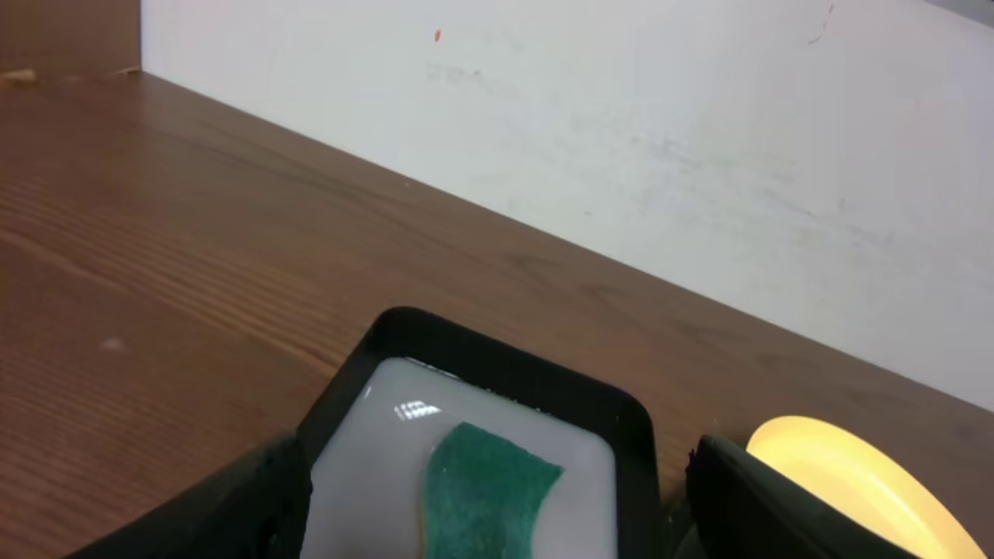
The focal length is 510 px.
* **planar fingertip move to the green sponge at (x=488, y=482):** 0.6 centimeters to the left and 13.0 centimeters down.
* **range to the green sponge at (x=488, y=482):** 25.3 centimeters.
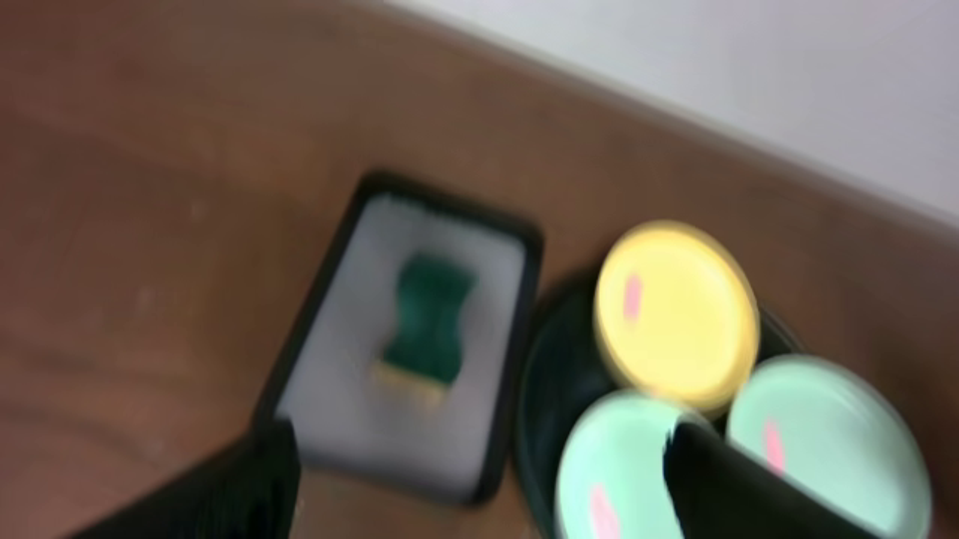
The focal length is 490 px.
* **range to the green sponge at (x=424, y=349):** 40.5 centimeters.
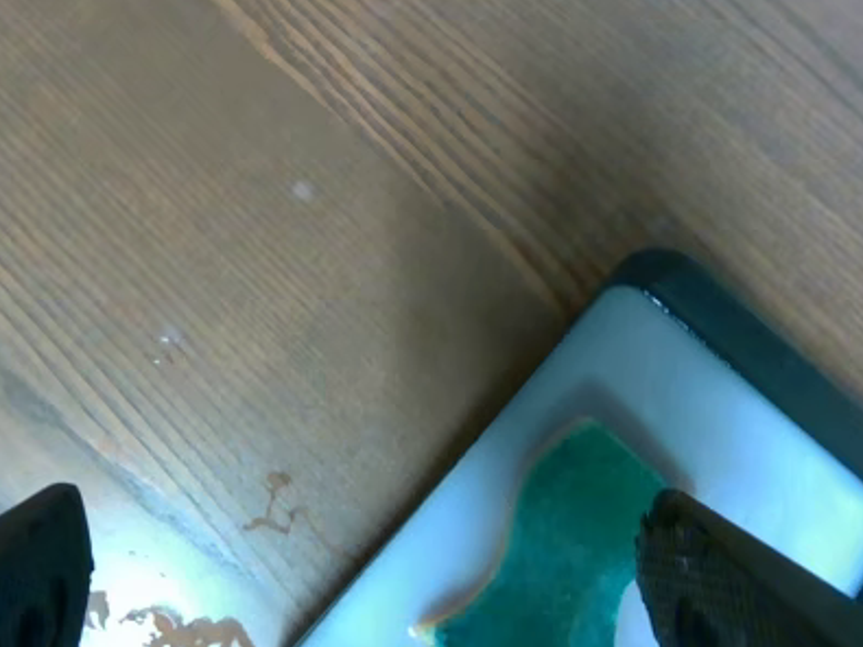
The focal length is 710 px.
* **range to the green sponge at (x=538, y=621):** 27.4 centimeters.
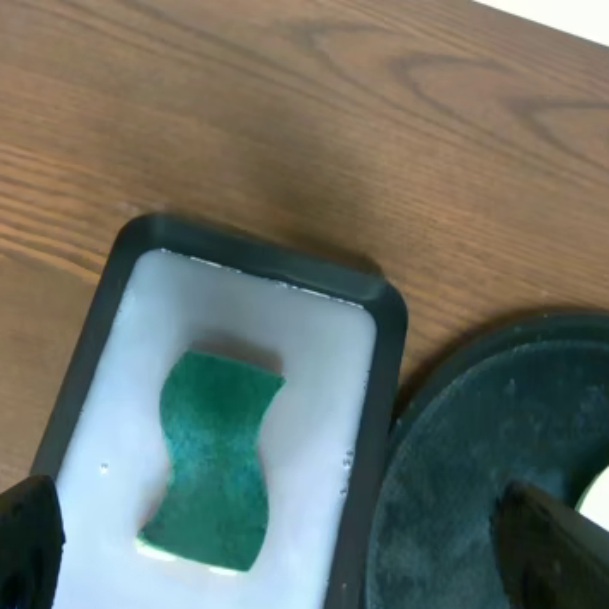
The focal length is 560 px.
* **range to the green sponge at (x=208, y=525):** 30.6 centimeters.
